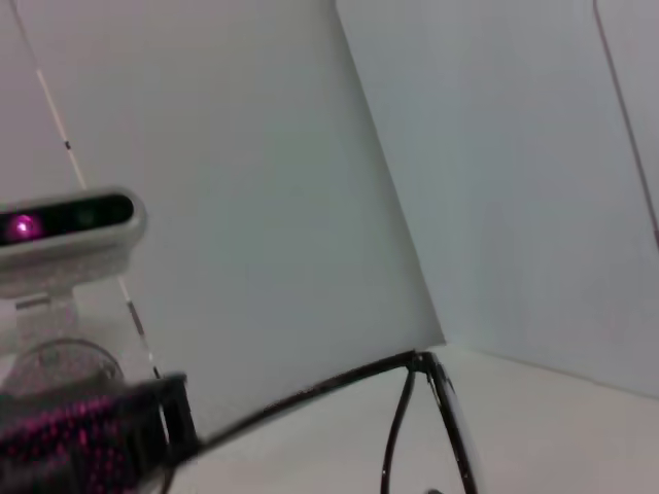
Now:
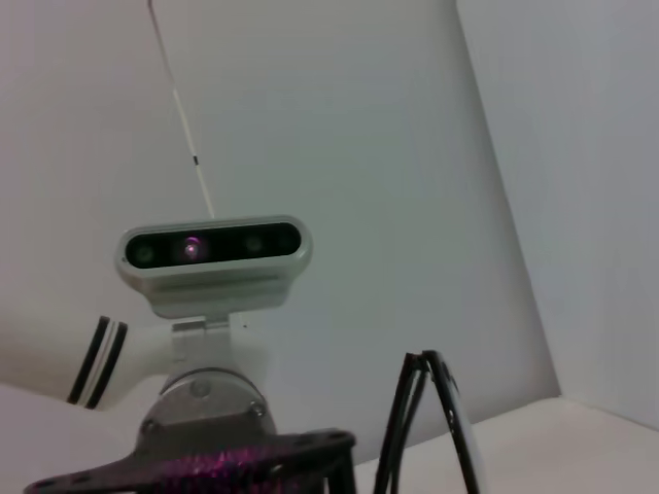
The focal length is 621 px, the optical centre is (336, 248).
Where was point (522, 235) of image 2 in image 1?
[399, 195]
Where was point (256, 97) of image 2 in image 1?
[123, 72]
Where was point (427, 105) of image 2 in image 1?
[299, 74]
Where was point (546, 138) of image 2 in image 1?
[411, 100]
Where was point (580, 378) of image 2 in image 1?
[460, 323]
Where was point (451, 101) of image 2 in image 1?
[322, 69]
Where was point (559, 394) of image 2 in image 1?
[444, 341]
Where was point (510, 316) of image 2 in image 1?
[394, 273]
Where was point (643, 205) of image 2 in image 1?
[496, 156]
